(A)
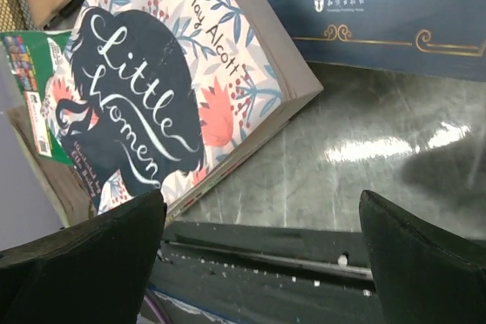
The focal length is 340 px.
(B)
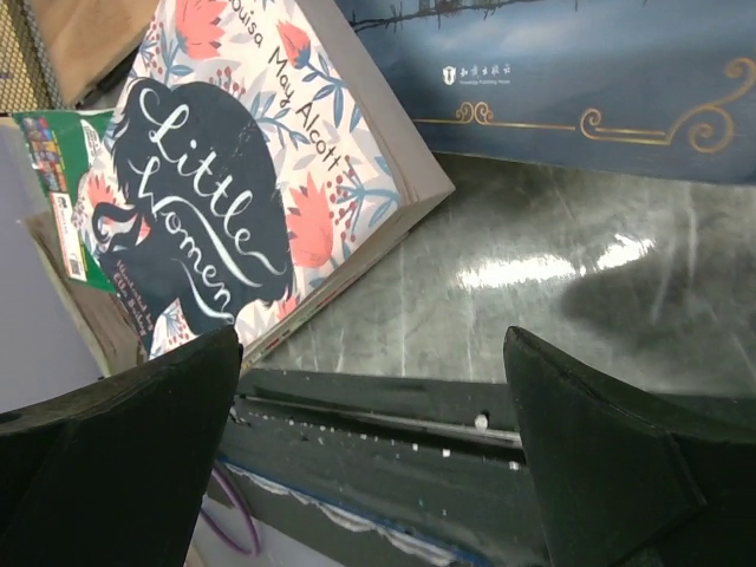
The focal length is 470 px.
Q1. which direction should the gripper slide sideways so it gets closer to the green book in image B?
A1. Left

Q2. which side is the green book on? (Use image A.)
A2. Left

